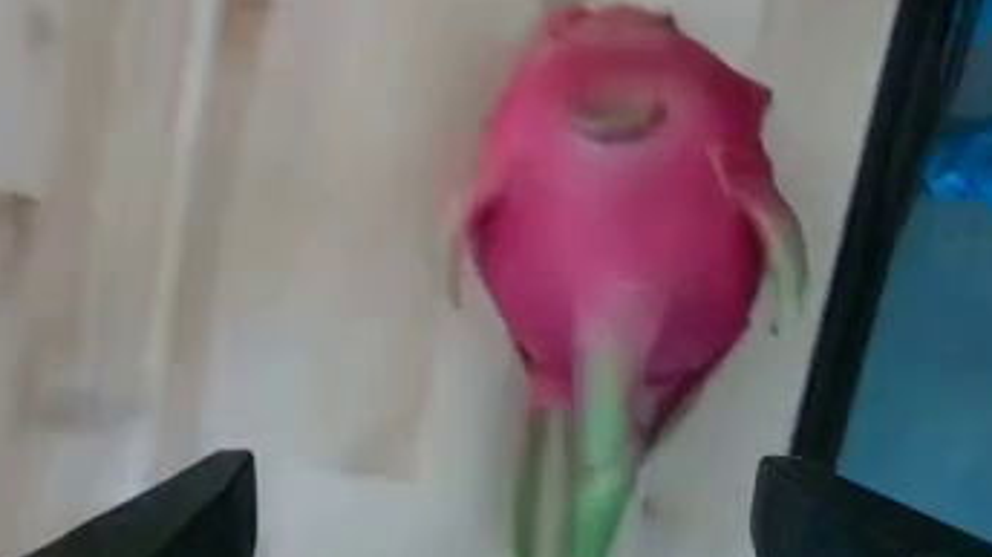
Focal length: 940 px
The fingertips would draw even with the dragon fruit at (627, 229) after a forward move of 13.8 centimetres.
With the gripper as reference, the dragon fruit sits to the right.
